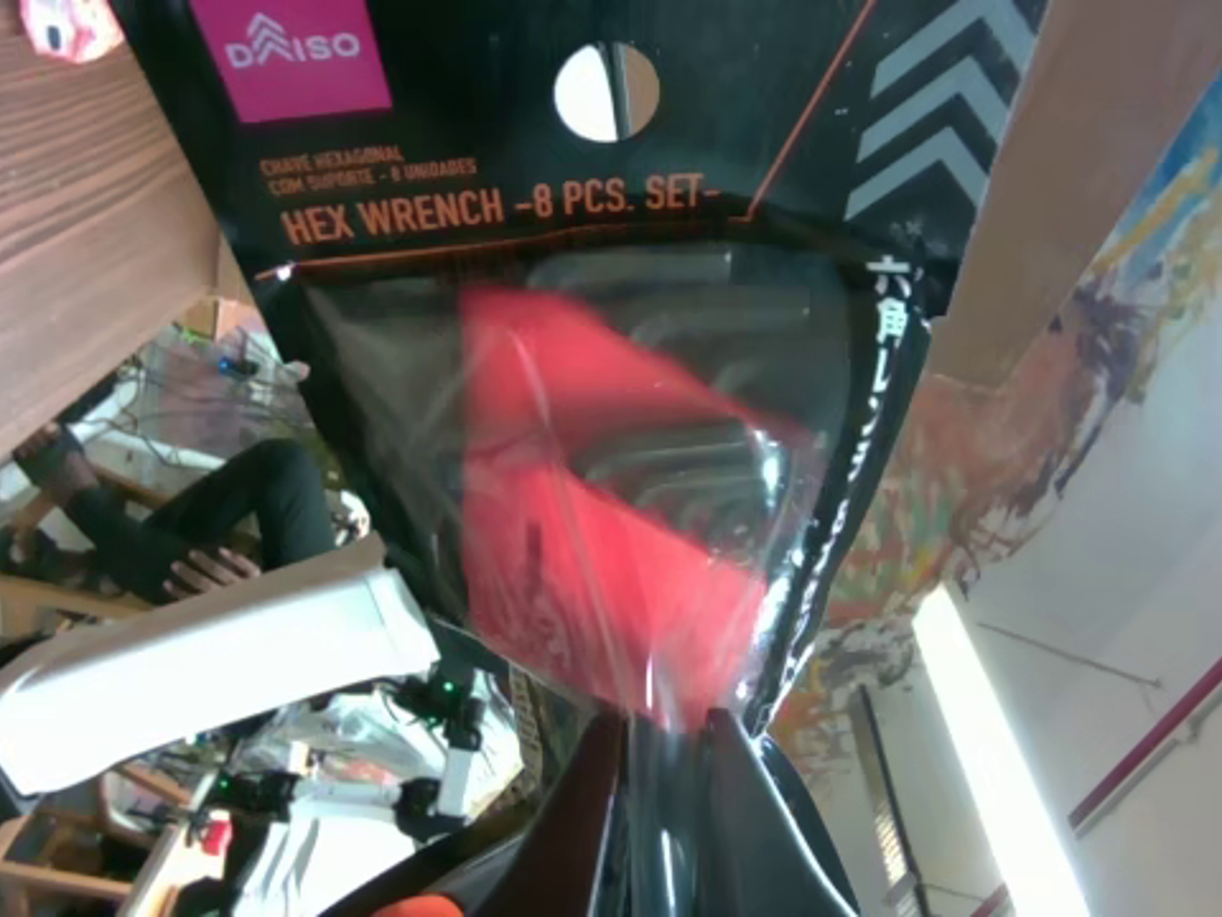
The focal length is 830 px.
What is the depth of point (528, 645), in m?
0.102
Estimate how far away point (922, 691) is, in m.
2.973
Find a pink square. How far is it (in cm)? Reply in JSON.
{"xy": [291, 47], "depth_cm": 8.0}
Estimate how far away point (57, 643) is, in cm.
37.3
